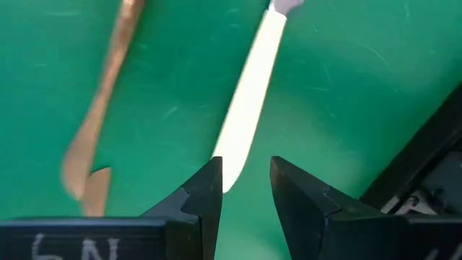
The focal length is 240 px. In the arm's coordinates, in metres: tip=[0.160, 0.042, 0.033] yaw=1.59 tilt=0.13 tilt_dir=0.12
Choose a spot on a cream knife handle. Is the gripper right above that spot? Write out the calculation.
Cream knife handle: pixel (248, 108)
Spot straight below the gripper: (248, 137)
Error right in the image ≈ -0.001 m
Error up in the image ≈ 0.016 m
Image right, in the arm's axes = (cos(yaw), sin(yaw)) = (cos(1.59), sin(1.59)) = (-0.019, 1.000)
Image up, in the arm's axes = (-sin(yaw), cos(yaw)) = (-1.000, -0.019)
Move = error right × image right + error up × image up = -0.001 × (-0.019, 1.000) + 0.016 × (-1.000, -0.019) = (-0.016, -0.001) m
Goal = tip + move = (0.160, 0.042) + (-0.016, -0.001) = (0.144, 0.041) m
Distance to move = √((-0.016)² + (-0.001)²) = 0.016 m
Lined up (within 0.02 m)? 0.016 < 0.02, so yes
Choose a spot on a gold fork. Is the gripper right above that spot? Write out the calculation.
Gold fork: pixel (94, 137)
Spot straight below the gripper: (248, 137)
Error right in the image ≈ -0.092 m
Error up in the image ≈ -0.003 m
Image right, in the arm's axes = (cos(yaw), sin(yaw)) = (cos(1.59), sin(1.59)) = (-0.019, 1.000)
Image up, in the arm's axes = (-sin(yaw), cos(yaw)) = (-1.000, -0.019)
Move = error right × image right + error up × image up = -0.092 × (-0.019, 1.000) + (-0.003) × (-1.000, -0.019) = (0.005, -0.092) m
Goal = tip + move = (0.160, 0.042) + (0.005, -0.092) = (0.165, -0.050) m
Distance to move = √(0.005² + (-0.092)²) = 0.092 m
Lined up (within 0.02 m)? 0.092 ≥ 0.02, so no
